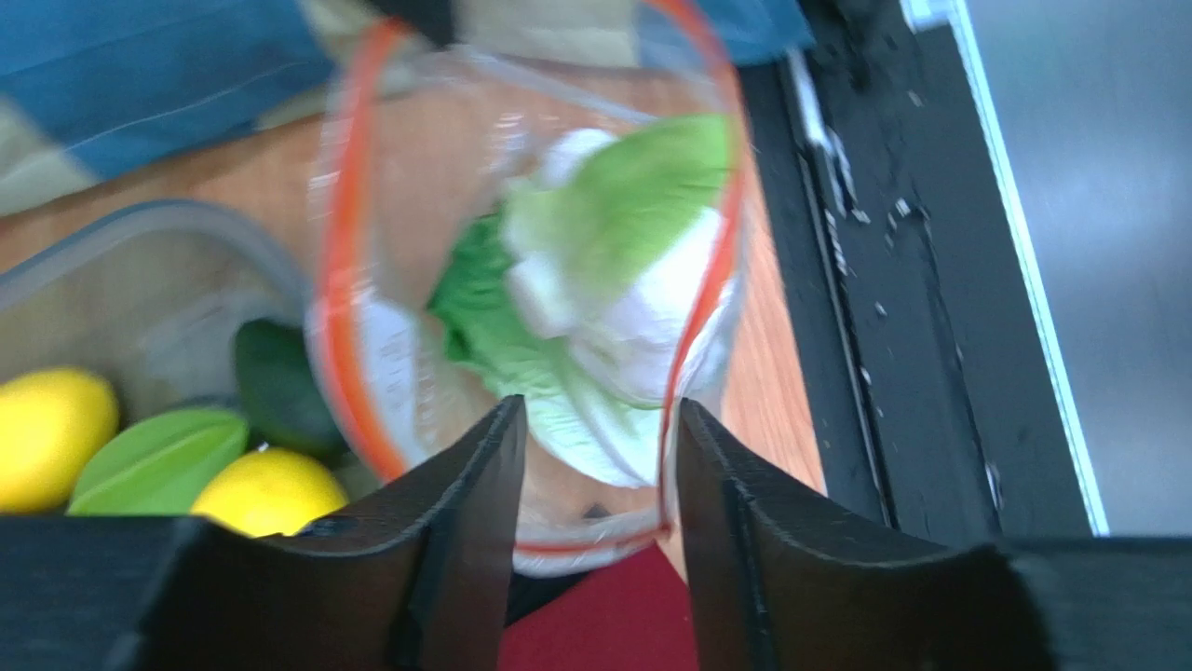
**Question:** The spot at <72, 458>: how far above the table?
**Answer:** 1.8 inches

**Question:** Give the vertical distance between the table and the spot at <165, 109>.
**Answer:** 2.5 inches

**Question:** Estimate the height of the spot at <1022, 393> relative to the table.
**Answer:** 0.0 inches

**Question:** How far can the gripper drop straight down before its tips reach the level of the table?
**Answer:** 9.3 inches

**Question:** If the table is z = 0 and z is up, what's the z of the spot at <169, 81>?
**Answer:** 3.0 inches

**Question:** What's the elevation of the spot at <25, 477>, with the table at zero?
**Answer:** 2.1 inches

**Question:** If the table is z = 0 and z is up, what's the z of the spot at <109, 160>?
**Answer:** 2.1 inches

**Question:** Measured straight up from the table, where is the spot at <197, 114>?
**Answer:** 2.1 inches

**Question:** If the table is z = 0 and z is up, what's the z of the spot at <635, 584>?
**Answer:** 1.0 inches

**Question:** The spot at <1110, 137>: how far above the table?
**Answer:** 0.0 inches

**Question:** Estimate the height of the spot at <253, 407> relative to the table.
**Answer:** 2.0 inches

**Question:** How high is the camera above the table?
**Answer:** 15.3 inches

